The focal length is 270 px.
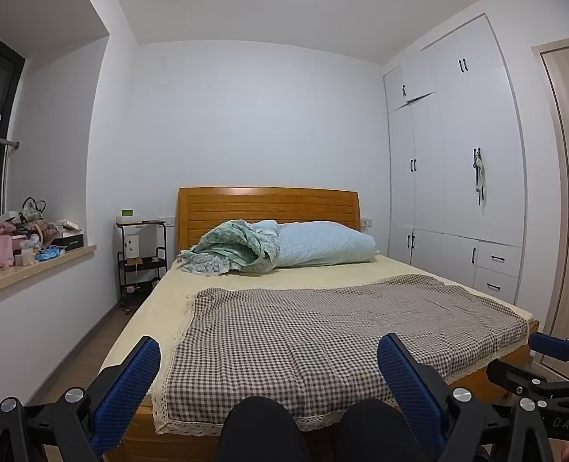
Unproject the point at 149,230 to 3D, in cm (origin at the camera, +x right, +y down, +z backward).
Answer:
(-115.9, -2.8, -216.6)

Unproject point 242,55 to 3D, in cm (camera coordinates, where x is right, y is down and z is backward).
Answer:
(-38.8, -183.1, -237.3)

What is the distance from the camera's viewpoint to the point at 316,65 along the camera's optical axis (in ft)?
8.444

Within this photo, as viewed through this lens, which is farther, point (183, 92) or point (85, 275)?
point (183, 92)

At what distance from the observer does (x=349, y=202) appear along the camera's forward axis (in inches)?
105.22

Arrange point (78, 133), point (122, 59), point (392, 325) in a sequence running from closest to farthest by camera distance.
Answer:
point (392, 325)
point (78, 133)
point (122, 59)

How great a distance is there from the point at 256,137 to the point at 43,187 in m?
1.878

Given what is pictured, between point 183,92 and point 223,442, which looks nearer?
point 223,442

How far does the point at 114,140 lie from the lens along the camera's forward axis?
187.6cm

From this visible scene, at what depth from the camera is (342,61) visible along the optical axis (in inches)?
104.03

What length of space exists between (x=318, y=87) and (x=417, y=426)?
299.5 centimetres

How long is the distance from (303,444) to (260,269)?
130.9 cm

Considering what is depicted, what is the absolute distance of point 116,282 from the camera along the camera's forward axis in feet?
6.429

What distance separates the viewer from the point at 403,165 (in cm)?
260.2

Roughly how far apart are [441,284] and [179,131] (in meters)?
2.387

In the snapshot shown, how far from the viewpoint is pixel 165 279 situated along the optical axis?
141.8cm

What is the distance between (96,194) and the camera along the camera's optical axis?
1.632m

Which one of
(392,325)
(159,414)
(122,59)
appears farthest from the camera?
(122,59)

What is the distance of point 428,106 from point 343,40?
1.125m

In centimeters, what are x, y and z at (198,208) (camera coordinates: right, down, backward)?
(-74.8, -20.9, -230.0)

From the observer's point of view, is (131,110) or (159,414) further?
(131,110)

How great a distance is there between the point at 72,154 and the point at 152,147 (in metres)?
0.866

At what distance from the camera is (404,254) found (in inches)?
102.47
